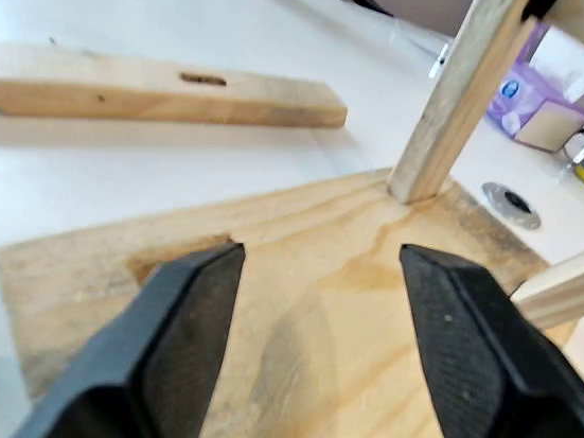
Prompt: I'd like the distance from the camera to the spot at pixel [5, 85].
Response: Approximately 16.5 cm

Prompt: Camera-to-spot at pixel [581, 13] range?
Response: Approximately 12.5 cm

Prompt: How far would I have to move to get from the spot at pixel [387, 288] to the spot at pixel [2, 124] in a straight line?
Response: Approximately 20.4 cm

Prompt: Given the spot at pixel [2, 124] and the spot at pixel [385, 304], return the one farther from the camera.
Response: The spot at pixel [2, 124]

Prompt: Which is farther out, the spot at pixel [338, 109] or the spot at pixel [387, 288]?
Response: The spot at pixel [338, 109]

